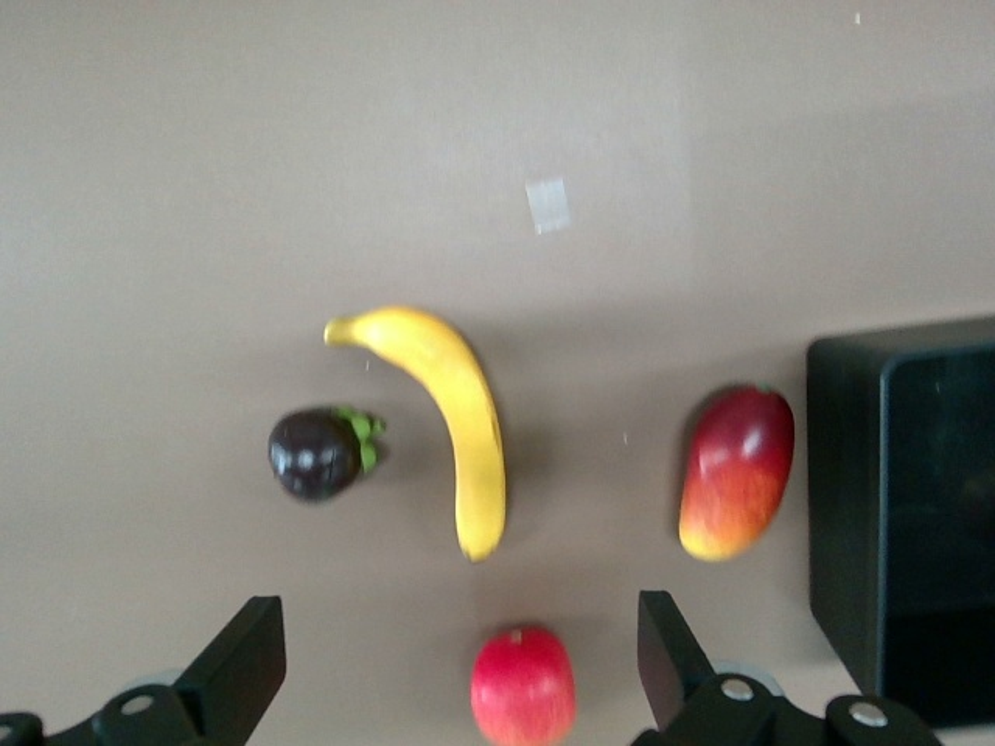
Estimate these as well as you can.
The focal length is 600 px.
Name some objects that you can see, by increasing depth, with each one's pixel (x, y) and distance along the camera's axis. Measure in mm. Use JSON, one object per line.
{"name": "red apple", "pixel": [740, 453], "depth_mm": 370}
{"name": "yellow banana", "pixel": [415, 341], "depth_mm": 376}
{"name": "red apple", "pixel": [523, 689], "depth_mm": 401}
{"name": "black box", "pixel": [900, 421], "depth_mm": 420}

